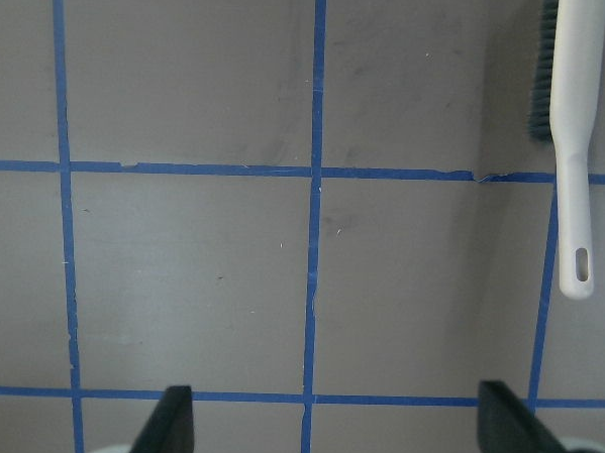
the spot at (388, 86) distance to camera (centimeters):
44.4
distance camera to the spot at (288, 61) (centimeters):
43.9
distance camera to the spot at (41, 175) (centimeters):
45.4
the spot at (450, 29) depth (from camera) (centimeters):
43.6
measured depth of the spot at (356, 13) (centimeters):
43.2
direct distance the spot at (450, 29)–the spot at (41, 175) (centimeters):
41.4
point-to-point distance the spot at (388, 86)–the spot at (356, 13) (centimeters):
7.2
